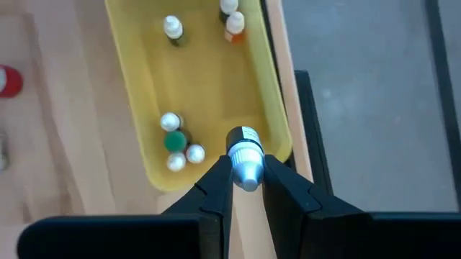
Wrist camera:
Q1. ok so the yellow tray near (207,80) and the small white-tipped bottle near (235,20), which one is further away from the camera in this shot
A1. The yellow tray lies farther out.

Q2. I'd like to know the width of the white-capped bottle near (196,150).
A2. About 1.8 centimetres.

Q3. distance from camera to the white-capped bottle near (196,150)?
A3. The white-capped bottle near (196,150) sits about 21.9 centimetres away.

